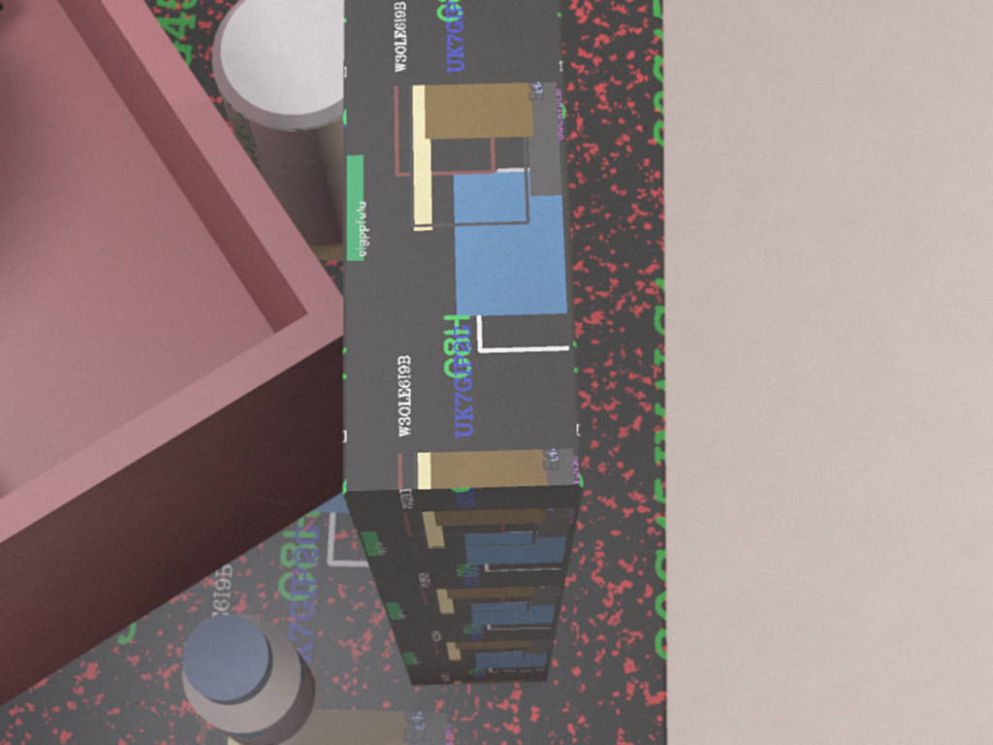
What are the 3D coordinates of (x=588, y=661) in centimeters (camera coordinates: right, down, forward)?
(3.8, 12.0, 68.4)

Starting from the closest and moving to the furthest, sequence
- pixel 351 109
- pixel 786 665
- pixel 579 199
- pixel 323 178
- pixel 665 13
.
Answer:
pixel 351 109
pixel 323 178
pixel 579 199
pixel 786 665
pixel 665 13

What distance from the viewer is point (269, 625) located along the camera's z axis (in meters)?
0.608

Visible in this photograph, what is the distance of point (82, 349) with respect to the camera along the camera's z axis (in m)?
0.725

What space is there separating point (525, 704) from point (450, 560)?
0.243 metres

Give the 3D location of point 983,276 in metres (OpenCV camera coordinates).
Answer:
(0.457, -0.090, 1.546)

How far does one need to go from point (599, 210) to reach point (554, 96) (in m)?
0.336

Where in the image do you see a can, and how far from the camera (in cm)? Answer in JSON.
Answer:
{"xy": [289, 104], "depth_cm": 63.1}

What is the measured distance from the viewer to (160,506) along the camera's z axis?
1.928ft

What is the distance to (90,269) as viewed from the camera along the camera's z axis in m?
0.738

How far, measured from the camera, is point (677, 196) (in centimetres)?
157.4

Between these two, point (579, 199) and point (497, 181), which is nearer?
point (497, 181)

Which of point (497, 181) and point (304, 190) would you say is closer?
point (497, 181)

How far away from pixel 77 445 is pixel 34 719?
116 mm

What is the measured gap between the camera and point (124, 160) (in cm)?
75.5

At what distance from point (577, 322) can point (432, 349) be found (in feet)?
1.126

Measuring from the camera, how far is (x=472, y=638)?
0.576 meters

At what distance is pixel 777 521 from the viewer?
1472 mm
